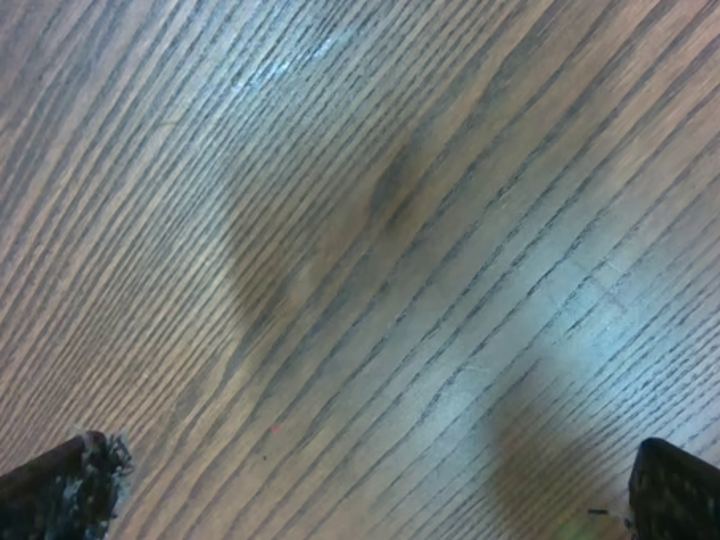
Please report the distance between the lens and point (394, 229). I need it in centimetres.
Around 17.0 centimetres
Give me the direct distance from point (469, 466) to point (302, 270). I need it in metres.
Around 0.100 metres
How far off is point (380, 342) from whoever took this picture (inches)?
Around 7.2 inches
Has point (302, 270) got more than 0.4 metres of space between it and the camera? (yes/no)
No
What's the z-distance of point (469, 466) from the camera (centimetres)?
Around 19.7 centimetres
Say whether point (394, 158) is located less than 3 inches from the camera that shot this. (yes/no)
No
